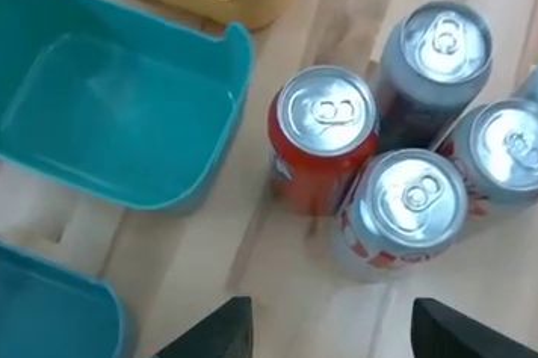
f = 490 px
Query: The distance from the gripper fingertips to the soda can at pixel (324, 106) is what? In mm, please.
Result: 185 millimeters.
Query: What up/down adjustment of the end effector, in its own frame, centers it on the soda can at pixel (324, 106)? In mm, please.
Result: Up: 29 millimeters.
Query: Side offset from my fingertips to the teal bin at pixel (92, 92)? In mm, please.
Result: Left: 172 millimeters.
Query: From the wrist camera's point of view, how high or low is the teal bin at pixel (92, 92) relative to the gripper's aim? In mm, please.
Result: Up: 27 millimeters.
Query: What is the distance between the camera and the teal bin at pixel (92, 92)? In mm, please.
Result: 397 millimeters.
